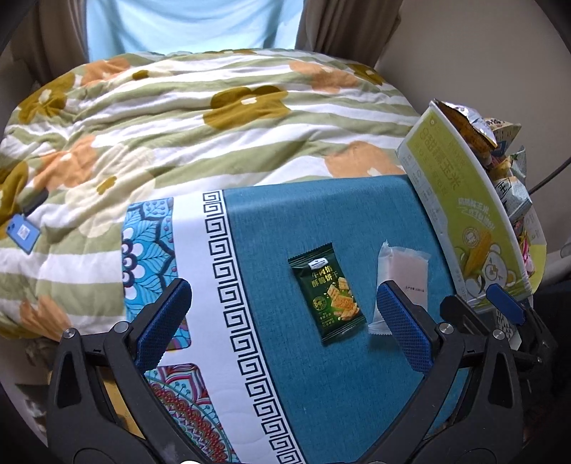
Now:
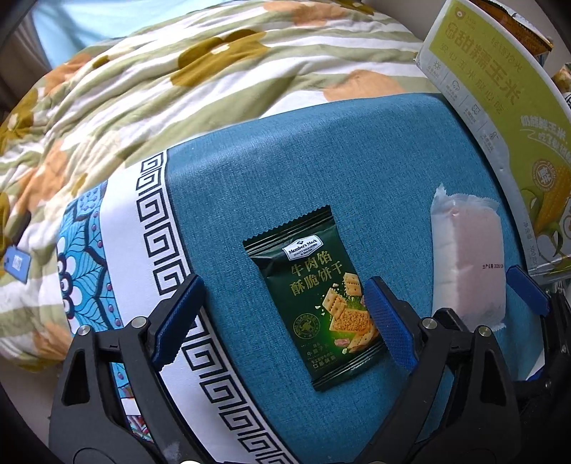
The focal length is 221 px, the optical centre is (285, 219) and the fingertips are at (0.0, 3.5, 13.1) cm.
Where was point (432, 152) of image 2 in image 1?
[389, 219]
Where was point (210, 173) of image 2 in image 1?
[255, 214]
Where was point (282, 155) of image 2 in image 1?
[297, 212]
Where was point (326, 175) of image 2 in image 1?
[320, 227]
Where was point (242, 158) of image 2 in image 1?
[275, 209]
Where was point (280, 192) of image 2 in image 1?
[294, 232]
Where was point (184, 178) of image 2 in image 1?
[239, 213]
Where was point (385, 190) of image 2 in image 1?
[352, 240]
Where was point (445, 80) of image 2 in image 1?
[412, 168]
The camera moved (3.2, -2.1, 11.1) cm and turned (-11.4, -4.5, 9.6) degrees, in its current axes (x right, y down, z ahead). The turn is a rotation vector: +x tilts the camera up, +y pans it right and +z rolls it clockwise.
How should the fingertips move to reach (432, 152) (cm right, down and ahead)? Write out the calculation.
Same point in image 1: (389, 219)
Lens distortion: too large to triangulate
Depth ≈ 15.9 cm
Right of the camera ≈ 13.2 cm
Down from the camera ≈ -6.0 cm
From the fingertips = (right, down, depth) - fingertips = (13.2, -6.0, 15.9) - (0.0, 3.5, 13.1) = (13.2, -9.5, 2.8) cm
Between the fingers? no
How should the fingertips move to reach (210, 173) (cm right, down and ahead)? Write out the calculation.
Same point in image 1: (255, 214)
Lens distortion: too large to triangulate
Depth ≈ 14.2 cm
Right of the camera ≈ -5.1 cm
Down from the camera ≈ -3.1 cm
From the fingertips = (right, down, depth) - fingertips = (-5.1, -3.1, 14.2) - (0.0, 3.5, 13.1) = (-5.1, -6.6, 1.1) cm
Between the fingers? no
